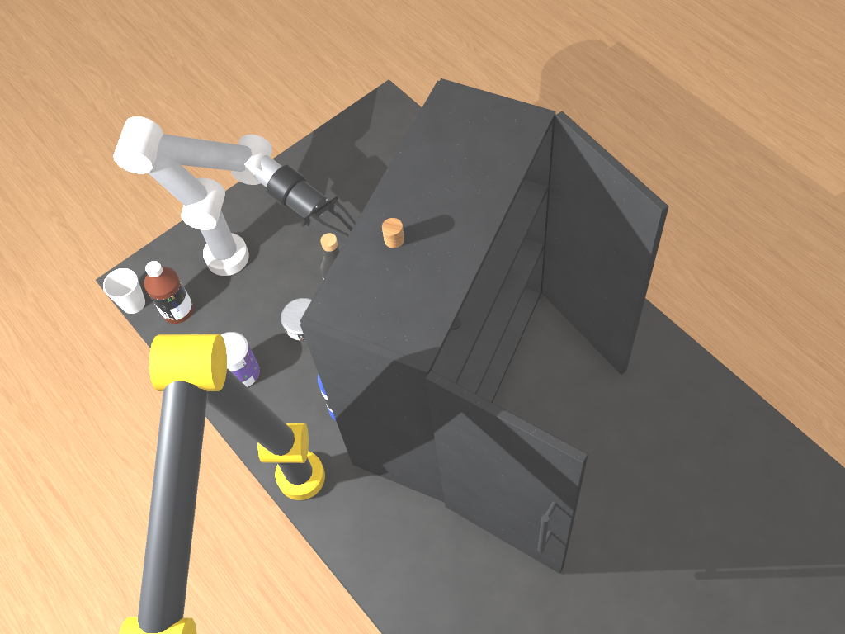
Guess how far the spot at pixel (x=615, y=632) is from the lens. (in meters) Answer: 1.6 m or so.
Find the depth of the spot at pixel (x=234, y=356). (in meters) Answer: 1.8 m, roughly.
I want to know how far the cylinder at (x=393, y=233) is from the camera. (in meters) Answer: Around 1.4 m.
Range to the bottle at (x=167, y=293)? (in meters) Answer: The depth is 1.9 m.
